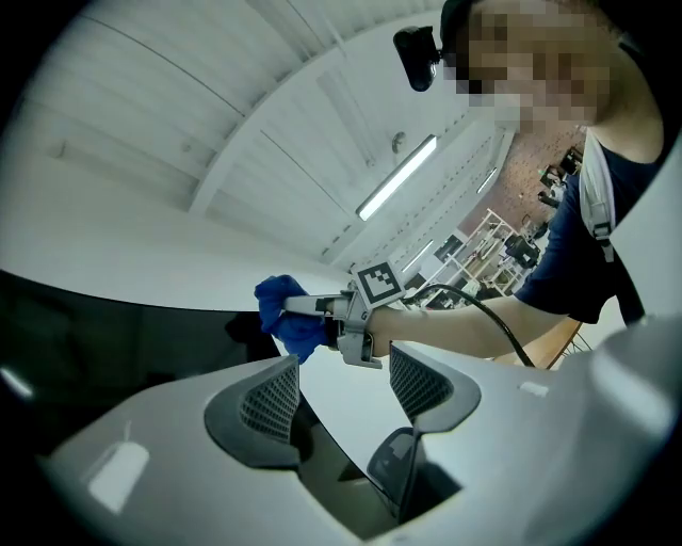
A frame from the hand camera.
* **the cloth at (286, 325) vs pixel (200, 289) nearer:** the cloth at (286, 325)
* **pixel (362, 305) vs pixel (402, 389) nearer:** pixel (402, 389)
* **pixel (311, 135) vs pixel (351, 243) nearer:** pixel (311, 135)
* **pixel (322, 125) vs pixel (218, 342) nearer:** pixel (218, 342)
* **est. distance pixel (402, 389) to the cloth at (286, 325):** 195 mm
